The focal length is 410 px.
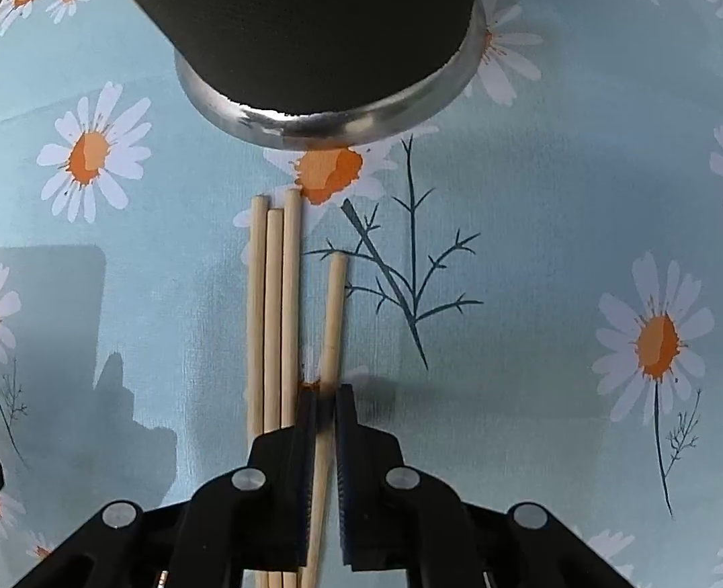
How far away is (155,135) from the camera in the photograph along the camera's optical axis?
0.436 ft

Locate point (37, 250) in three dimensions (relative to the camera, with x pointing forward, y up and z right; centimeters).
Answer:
(13.5, 1.9, -13.7)

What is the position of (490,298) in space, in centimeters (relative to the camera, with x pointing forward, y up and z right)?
(12.8, -0.1, 4.1)

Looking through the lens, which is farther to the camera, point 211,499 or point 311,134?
point 311,134

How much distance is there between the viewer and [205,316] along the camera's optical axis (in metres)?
0.132

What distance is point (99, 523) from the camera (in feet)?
0.189

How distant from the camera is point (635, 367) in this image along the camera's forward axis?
12.5cm

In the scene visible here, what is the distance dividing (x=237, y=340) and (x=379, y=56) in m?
0.097

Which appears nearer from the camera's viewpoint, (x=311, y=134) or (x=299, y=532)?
(x=299, y=532)

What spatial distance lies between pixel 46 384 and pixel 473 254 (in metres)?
0.176

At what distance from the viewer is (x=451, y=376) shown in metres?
0.128

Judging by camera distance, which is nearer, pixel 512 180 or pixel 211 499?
pixel 211 499

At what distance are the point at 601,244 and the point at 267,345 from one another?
11.9 cm

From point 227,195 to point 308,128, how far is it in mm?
36

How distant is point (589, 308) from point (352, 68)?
4.18 inches

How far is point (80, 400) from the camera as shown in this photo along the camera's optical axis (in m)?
0.134

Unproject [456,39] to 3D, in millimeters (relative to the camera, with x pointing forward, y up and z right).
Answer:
(109, 79, 31)

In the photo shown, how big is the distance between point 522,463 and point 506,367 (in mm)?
35

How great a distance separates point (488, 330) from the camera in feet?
0.419

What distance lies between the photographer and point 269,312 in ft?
0.425

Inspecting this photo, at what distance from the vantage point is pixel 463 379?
128 mm
